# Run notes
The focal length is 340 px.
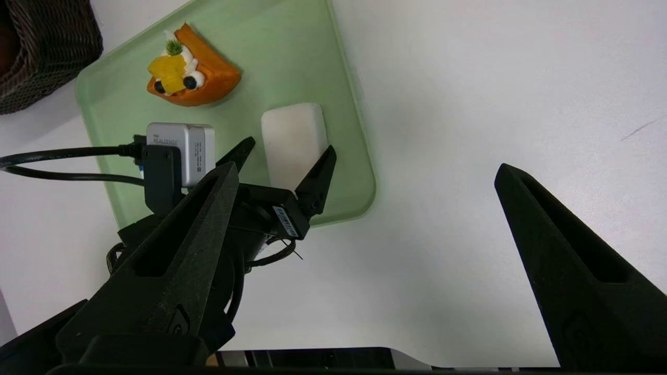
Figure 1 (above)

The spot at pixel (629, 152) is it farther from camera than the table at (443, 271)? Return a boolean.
False
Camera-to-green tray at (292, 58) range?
341 mm.
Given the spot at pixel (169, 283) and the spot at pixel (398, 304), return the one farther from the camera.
The spot at pixel (398, 304).
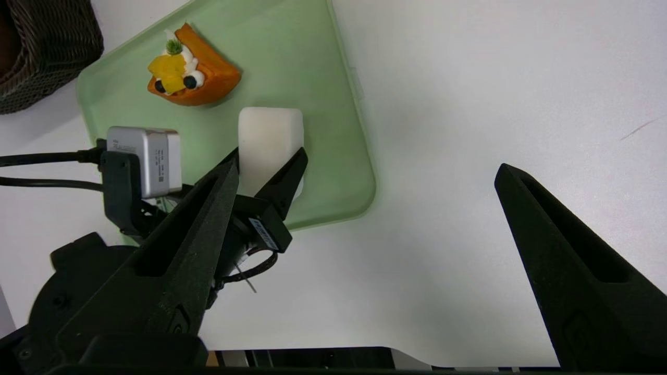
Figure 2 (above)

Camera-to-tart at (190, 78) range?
332 mm.
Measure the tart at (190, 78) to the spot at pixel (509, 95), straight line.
293 mm.
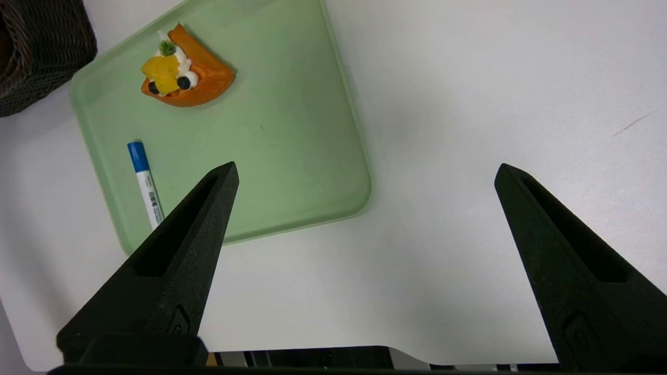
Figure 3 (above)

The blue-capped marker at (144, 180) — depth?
426 mm.
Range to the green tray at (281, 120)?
354 mm.
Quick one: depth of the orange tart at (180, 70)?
332 mm.
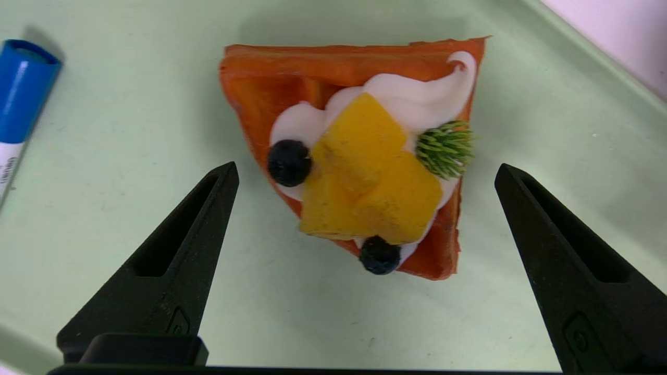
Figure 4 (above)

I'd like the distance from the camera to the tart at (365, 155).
82 mm.
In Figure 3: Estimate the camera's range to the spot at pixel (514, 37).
265 mm.
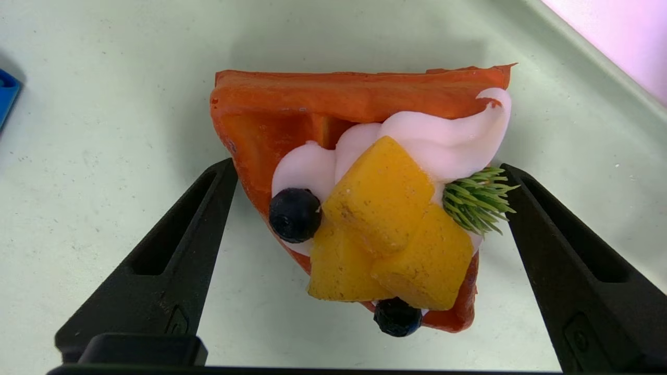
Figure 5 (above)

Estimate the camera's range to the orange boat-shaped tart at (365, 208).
67 mm.
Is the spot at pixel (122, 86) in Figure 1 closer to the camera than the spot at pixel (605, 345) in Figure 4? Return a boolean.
False
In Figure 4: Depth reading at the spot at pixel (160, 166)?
147 mm.
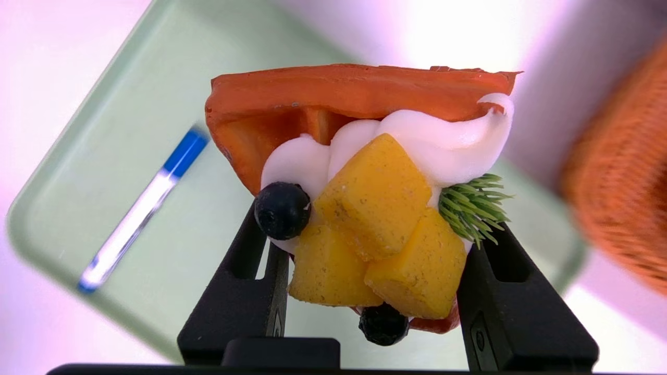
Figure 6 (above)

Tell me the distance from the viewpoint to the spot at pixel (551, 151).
266 mm.
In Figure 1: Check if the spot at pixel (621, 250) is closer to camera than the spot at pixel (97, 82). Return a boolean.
True
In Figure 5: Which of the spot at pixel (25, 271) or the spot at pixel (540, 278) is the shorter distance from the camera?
The spot at pixel (540, 278).
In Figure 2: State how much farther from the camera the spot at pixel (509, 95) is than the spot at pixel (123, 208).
62 mm.
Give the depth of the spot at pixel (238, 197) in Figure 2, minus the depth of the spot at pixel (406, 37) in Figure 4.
128 mm.
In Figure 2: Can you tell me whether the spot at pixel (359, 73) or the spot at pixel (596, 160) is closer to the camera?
The spot at pixel (596, 160).
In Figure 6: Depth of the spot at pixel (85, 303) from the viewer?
265 mm.
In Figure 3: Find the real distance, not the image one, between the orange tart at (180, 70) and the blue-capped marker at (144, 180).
168 mm.
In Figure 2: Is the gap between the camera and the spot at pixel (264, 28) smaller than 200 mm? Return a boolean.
False
